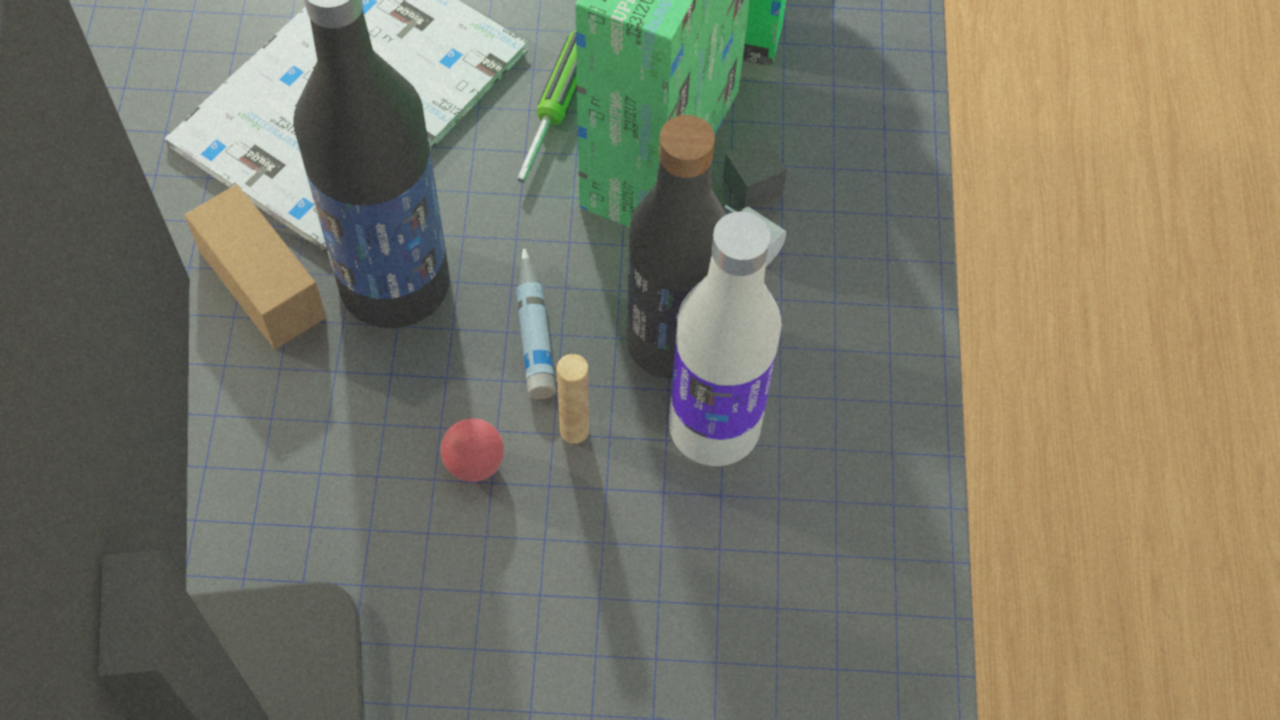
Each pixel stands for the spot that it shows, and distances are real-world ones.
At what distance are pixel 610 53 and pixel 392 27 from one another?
28.5 centimetres

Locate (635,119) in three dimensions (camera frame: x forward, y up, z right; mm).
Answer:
(1029, 151, -3)

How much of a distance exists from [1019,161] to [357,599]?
4.251ft

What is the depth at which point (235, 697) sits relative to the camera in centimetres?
86.9

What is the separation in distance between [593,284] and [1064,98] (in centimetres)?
117.8

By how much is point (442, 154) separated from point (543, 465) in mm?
254

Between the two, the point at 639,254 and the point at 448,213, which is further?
the point at 448,213

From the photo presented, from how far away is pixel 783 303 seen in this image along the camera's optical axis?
111.6 cm

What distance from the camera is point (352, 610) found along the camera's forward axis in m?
0.997

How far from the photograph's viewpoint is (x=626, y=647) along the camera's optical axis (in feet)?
3.283

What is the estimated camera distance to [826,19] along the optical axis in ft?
4.043

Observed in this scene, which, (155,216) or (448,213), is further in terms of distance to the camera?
(448,213)

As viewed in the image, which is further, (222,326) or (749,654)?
(222,326)

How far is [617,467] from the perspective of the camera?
41.60 inches

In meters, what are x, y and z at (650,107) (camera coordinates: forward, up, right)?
(1.011, 0.156, 0.006)

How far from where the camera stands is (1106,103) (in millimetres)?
2104

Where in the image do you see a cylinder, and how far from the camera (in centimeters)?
[573,398], 100.5 centimeters

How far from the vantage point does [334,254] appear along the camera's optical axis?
1.039m
